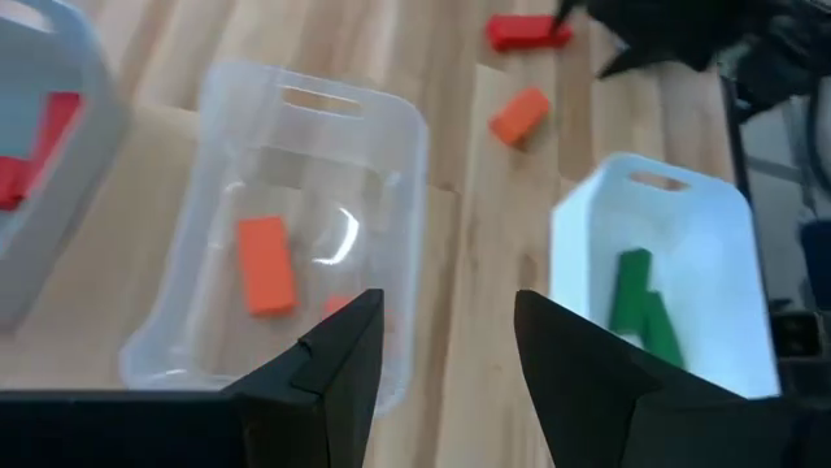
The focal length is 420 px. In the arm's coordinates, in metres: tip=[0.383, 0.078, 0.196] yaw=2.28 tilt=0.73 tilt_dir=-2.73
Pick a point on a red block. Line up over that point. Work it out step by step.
Red block: pixel (514, 31)
Where the gripper would land: (360, 360)
Offset right in the picture ≈ 0.135 m
Offset up in the picture ≈ 0.316 m
Picture right, in the arm's axes = (cos(yaw), sin(yaw)) = (cos(2.28), sin(2.28)) = (-0.651, 0.759)
Picture up, in the arm's axes = (-sin(yaw), cos(yaw)) = (-0.759, -0.651)
Move = offset right × picture right + offset up × picture up = 0.135 × (-0.651, 0.759) + 0.316 × (-0.759, -0.651) = (-0.328, -0.103) m
Goal = tip + move = (0.383, 0.078) + (-0.328, -0.103) = (0.055, -0.025) m
Distance to move = √((-0.328)² + (-0.103)²) = 0.344 m
Lined up to begin with (within 0.02 m)? 0.344 ≥ 0.02, so no
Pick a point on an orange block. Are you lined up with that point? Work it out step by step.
Orange block: pixel (261, 232)
Where the gripper would land: (360, 360)
Offset right in the picture ≈ -0.073 m
Offset up in the picture ≈ 0.077 m
Picture right, in the arm's axes = (cos(yaw), sin(yaw)) = (cos(2.28), sin(2.28)) = (-0.651, 0.759)
Picture up, in the arm's axes = (-sin(yaw), cos(yaw)) = (-0.759, -0.651)
Move = offset right × picture right + offset up × picture up = -0.073 × (-0.651, 0.759) + 0.077 × (-0.759, -0.651) = (-0.011, -0.106) m
Goal = tip + move = (0.383, 0.078) + (-0.011, -0.106) = (0.372, -0.028) m
Distance to move = √((-0.011)² + (-0.106)²) = 0.107 m
Lined up (within 0.02 m)? 0.107 ≥ 0.02, so no
